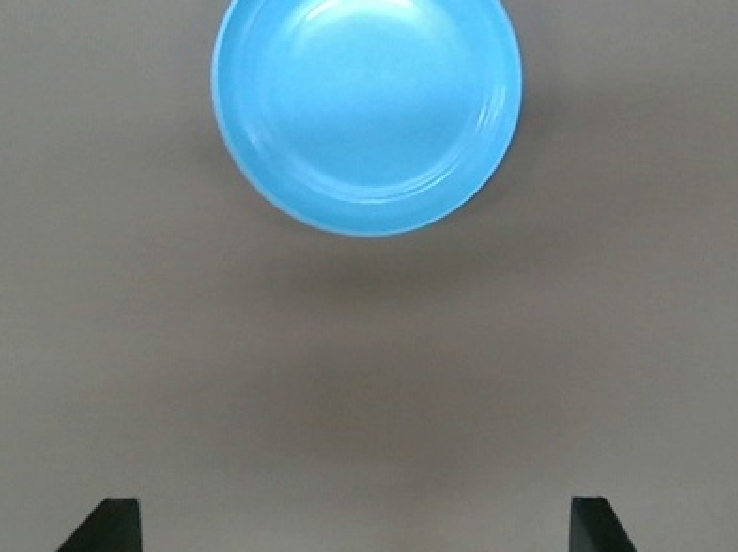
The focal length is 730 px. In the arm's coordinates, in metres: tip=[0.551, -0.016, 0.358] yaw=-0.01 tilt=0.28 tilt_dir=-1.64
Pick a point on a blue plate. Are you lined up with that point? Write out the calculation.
Blue plate: pixel (369, 83)
Spot straight below the gripper: (395, 143)
Offset right in the image ≈ -0.017 m
Offset up in the image ≈ 0.041 m
Image right, in the arm's axes = (cos(yaw), sin(yaw)) = (cos(-0.01), sin(-0.01)) = (1.000, -0.010)
Image up, in the arm's axes = (-sin(yaw), cos(yaw)) = (0.010, 1.000)
Move = offset right × image right + offset up × image up = -0.017 × (1.000, -0.010) + 0.041 × (0.010, 1.000) = (-0.017, 0.041) m
Target = tip + move = (0.551, -0.016) + (-0.017, 0.041) = (0.534, 0.025) m
Distance to move = √((-0.017)² + 0.041²) = 0.044 m
Lined up (within 0.02 m)? 0.044 ≥ 0.02, so no
